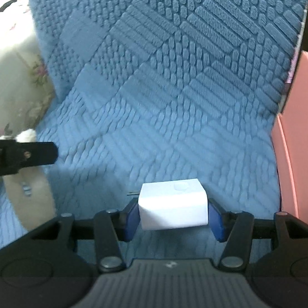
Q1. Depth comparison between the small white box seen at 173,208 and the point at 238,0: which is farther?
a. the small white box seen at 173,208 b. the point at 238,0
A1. b.

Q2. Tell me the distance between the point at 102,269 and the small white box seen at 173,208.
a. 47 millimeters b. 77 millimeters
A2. b.

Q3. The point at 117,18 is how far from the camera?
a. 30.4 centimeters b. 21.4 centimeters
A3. b.

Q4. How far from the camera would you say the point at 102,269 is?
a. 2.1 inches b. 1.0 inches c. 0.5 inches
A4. a.

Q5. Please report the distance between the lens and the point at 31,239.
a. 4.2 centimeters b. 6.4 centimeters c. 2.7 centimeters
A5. b.

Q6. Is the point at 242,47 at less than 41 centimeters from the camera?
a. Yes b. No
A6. a.

